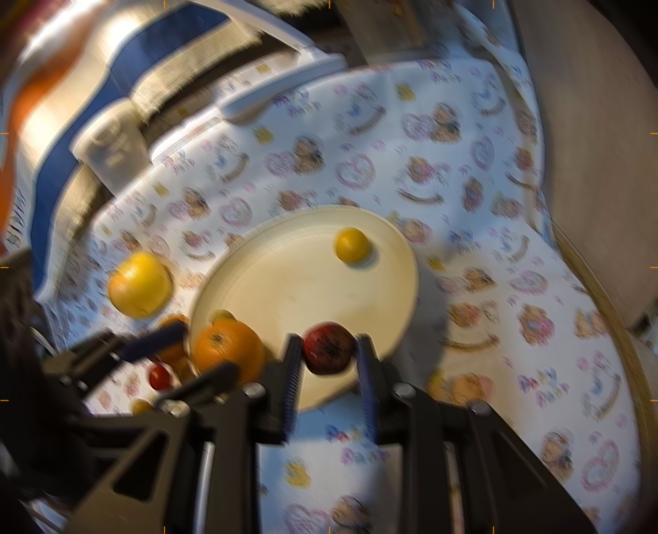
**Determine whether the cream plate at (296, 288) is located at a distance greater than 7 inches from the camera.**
Yes

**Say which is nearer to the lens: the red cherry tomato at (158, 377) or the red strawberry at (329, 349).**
The red strawberry is nearer the lens.

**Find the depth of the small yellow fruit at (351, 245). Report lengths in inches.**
I'd say 7.9 inches.

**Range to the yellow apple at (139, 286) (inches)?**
9.4 inches or so.

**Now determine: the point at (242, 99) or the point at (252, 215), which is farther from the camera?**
The point at (252, 215), I'd say.

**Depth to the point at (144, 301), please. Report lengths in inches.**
About 9.6 inches from the camera.

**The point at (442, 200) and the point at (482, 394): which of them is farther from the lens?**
The point at (442, 200), by depth.

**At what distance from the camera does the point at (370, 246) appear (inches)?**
8.3 inches from the camera.

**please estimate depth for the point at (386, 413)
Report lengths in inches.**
That's 2.8 inches.

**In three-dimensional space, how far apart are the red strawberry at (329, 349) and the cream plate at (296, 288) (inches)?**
About 4.4 inches apart.

